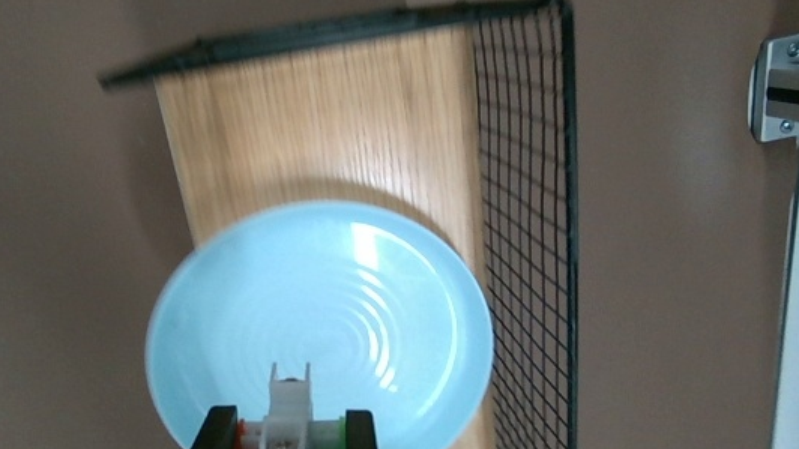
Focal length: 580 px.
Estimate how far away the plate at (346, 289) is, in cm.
30.7
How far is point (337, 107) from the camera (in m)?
0.285
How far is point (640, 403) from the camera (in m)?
0.551
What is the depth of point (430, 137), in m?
0.295
